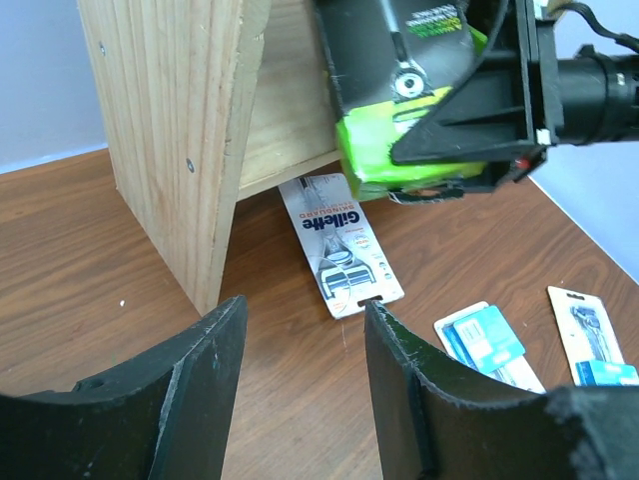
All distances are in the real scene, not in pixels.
[request] How far is point <402, 210> away from point <396, 336>?
[reply] ~50 cm.
[request] Along the viewing direction, how far away is point <396, 336>?
[reply] ~10 cm.
[request] So how far away from us is point <402, 210> in this picture?
[reply] ~59 cm.
[request] For my depth test, please say which of point <82, 447> and point <608, 59> is the farther object.
[reply] Point <608, 59>.
